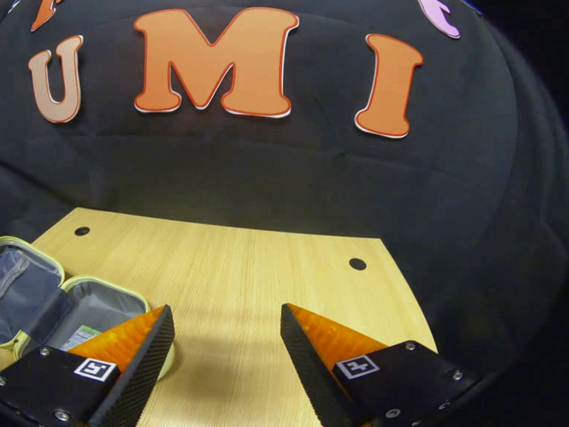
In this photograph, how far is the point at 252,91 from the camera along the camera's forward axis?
1.439 ft

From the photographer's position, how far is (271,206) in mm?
644

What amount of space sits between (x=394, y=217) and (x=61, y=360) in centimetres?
77.0

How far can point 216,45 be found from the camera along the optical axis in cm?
36.1

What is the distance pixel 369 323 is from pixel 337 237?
0.338 m

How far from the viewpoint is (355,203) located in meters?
0.651

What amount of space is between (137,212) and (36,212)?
35.4cm

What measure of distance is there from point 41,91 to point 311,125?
717mm

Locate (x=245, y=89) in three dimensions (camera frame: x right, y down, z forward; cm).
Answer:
(-6.2, -28.7, 43.4)

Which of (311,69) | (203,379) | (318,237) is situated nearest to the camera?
(203,379)

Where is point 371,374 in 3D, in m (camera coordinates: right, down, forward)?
(0.039, 0.066, 0.069)

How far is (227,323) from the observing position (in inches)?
16.89

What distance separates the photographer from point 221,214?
65.1 centimetres

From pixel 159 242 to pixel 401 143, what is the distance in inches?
27.26

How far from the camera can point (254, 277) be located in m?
0.561

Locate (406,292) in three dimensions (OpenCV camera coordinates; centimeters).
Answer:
(36.5, 23.8, 60.2)

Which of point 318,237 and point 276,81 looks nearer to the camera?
point 276,81

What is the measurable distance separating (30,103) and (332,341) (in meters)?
0.831

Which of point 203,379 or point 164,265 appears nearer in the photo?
point 203,379

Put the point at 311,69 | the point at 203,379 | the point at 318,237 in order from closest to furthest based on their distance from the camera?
the point at 203,379 < the point at 311,69 < the point at 318,237

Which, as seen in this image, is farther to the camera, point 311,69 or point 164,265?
point 164,265

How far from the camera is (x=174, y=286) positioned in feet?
1.557

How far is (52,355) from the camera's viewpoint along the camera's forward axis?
0.044m
